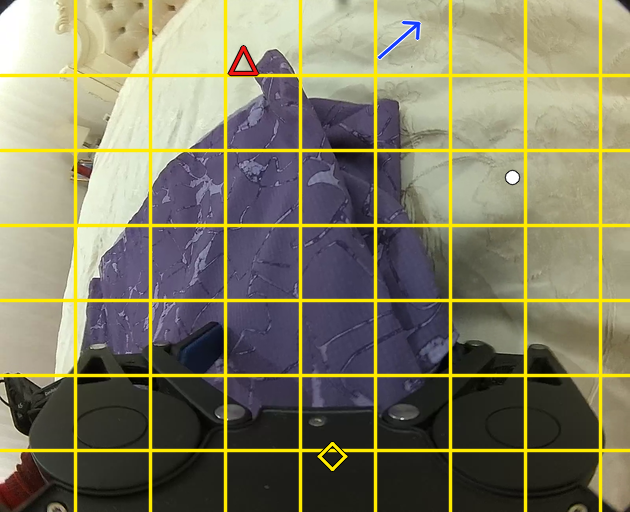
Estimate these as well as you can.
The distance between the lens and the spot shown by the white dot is 10.3 cm.
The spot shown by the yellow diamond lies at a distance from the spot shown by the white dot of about 12.2 cm.
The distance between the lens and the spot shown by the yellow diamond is 4.5 cm.
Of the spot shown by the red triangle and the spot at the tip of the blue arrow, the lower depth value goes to the spot at the tip of the blue arrow.
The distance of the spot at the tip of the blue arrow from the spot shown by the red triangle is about 26.4 cm.
